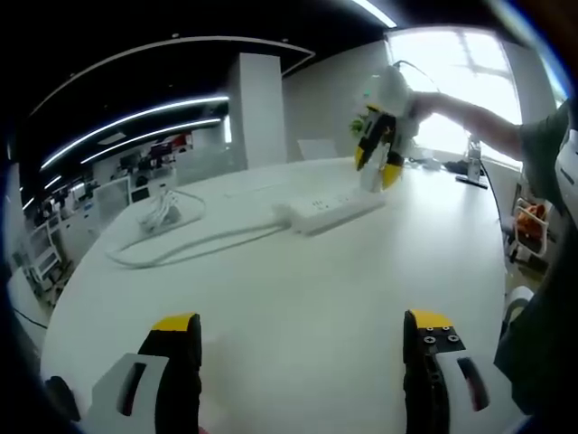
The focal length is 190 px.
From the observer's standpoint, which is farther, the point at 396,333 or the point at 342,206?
the point at 342,206

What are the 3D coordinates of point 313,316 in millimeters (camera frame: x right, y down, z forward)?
(13, 71, 135)

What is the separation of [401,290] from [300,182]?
447 mm

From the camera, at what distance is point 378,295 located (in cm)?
14.7

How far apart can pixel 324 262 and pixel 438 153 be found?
7.760 ft

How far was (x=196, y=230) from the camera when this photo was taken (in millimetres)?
295

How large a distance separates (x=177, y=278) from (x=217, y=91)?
459.1 cm

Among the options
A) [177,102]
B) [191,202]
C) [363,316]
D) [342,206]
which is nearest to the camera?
[363,316]

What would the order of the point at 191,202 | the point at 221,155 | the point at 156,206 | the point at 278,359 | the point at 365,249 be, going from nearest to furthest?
the point at 278,359 < the point at 365,249 < the point at 156,206 < the point at 191,202 < the point at 221,155

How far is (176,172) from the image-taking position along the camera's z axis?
1.07 m

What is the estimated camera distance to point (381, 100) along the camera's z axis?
8.90 inches

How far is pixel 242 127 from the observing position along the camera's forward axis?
9.982 feet

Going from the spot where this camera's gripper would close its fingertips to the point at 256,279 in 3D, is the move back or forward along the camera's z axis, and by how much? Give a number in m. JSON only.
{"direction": "forward", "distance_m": 0.056}

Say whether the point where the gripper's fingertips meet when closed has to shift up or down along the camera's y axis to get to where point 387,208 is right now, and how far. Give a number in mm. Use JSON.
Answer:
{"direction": "up", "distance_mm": 81}

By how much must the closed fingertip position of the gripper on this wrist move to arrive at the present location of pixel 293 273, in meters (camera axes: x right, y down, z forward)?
(0.000, -0.002, 0.063)

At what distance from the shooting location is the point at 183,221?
32.8cm

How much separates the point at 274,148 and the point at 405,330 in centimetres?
377.8

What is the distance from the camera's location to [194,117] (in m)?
3.61

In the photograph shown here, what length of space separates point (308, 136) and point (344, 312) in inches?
145.52

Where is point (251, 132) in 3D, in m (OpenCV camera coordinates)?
(-0.817, -1.678, 3.136)

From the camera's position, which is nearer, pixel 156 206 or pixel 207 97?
pixel 156 206

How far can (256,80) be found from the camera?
2847mm

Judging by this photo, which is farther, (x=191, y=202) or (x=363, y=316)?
(x=191, y=202)

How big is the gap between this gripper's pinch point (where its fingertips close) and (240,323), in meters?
0.05

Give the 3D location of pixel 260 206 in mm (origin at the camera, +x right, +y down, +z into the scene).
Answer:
(-71, -36, 375)

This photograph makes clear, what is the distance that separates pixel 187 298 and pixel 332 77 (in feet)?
11.54

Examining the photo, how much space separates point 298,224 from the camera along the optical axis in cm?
26.6
